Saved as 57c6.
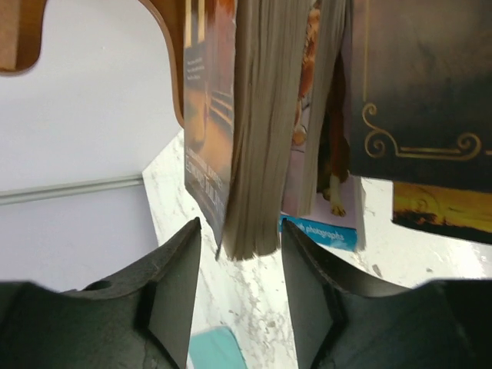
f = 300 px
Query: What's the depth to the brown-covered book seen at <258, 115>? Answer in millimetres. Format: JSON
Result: {"value_mm": 134}
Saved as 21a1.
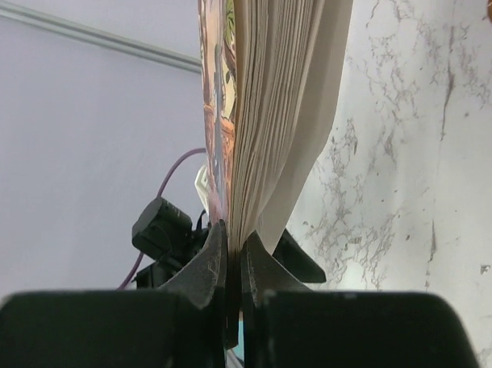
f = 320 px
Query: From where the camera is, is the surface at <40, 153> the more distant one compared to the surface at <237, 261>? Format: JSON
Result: {"value": true}
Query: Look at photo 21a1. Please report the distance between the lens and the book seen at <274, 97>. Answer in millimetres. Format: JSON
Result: {"value_mm": 111}
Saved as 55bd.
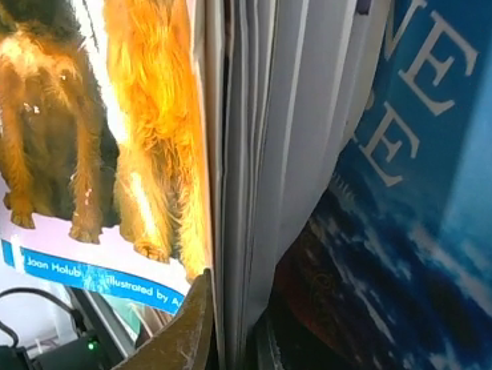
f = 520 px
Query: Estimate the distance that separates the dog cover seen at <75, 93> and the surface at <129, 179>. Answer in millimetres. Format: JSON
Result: {"value_mm": 31}
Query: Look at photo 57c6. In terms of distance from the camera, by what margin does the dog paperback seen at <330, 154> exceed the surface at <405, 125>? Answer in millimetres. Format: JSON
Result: {"value_mm": 56}
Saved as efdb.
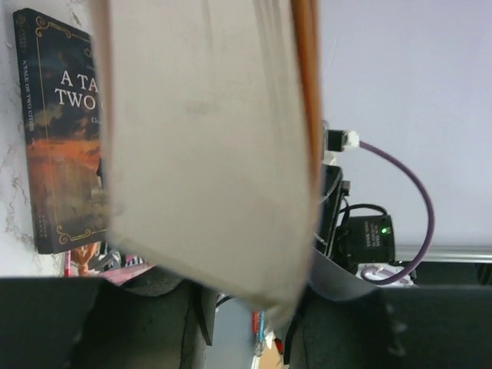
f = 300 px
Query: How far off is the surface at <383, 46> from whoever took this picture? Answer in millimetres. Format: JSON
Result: {"value_mm": 575}
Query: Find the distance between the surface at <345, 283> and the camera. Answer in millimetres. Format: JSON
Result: {"value_mm": 71}
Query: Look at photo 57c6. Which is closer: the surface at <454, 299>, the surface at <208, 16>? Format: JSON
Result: {"value": "surface at <454, 299>"}
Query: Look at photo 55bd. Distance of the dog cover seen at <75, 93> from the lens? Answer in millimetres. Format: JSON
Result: {"value_mm": 163}
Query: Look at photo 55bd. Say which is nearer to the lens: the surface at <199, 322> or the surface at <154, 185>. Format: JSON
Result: {"value": "surface at <199, 322>"}
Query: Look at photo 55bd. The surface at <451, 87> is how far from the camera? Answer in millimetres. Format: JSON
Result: {"value_mm": 83}
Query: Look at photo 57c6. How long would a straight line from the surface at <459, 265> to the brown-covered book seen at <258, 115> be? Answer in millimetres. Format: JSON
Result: {"value_mm": 239}
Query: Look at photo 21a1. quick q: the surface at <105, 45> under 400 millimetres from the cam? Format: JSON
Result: {"value": false}
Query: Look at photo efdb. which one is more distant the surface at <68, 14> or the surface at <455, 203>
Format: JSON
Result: {"value": "surface at <455, 203>"}
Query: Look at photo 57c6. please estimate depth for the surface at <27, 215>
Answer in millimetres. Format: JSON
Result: {"value_mm": 775}
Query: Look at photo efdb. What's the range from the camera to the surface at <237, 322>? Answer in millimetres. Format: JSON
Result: {"value_mm": 782}
